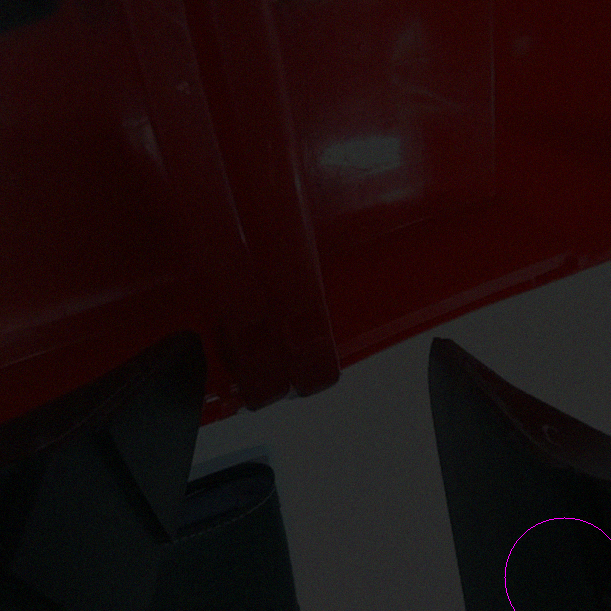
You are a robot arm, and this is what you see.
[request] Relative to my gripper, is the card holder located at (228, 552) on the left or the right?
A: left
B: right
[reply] A
